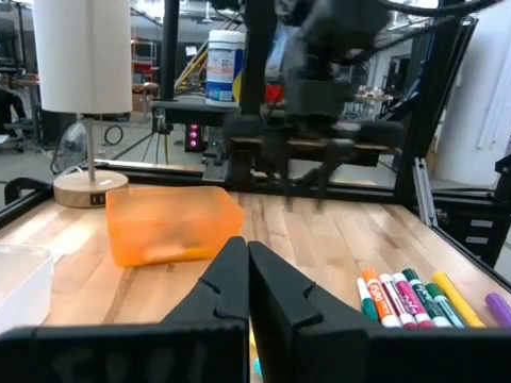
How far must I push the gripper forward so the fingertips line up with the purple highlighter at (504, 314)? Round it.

About 18 centimeters

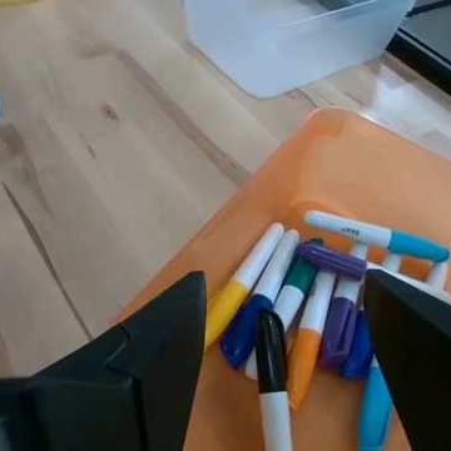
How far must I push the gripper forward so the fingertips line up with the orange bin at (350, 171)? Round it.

About 15 centimeters

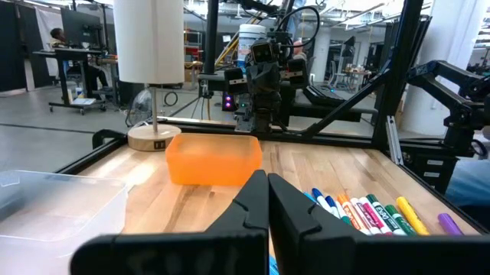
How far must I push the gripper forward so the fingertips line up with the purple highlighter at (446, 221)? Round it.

About 20 centimeters

